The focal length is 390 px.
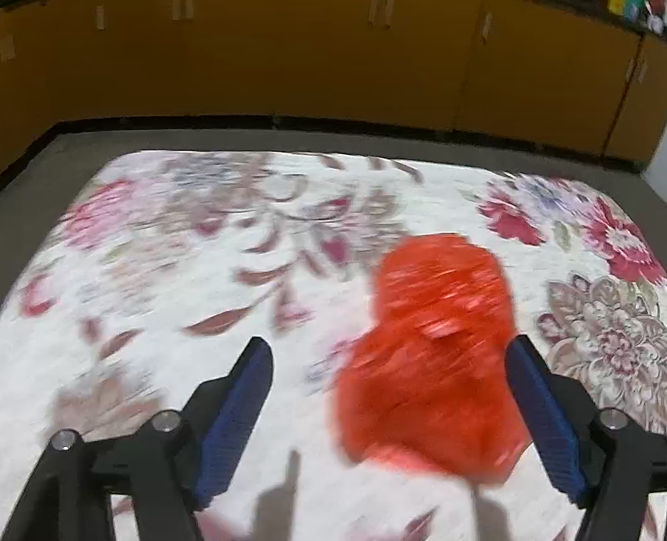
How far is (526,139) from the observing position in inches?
60.21

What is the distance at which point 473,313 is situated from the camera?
0.162 meters

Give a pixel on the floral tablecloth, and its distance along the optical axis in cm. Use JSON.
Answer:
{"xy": [172, 276], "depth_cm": 24.2}

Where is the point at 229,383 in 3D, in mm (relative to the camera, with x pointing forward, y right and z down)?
(93, -27, 28)

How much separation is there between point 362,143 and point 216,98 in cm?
64.5

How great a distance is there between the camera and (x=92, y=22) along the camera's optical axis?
45.68 inches

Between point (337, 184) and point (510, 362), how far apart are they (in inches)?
9.60

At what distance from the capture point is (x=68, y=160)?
4.381 ft

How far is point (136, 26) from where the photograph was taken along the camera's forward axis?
1204 millimetres

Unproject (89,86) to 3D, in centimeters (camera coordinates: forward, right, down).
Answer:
(136.2, -114.3, -78.7)

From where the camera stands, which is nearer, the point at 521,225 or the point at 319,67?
the point at 521,225

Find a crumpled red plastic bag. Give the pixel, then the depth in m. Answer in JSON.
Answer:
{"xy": [430, 364], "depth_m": 0.148}

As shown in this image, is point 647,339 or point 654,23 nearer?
point 647,339

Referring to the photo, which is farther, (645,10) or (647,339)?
(645,10)

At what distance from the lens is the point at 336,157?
1.163 ft

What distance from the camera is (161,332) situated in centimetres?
21.0

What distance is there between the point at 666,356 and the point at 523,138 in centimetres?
160.1

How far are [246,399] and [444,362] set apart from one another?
0.085 m

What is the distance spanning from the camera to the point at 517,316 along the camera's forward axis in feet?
0.757
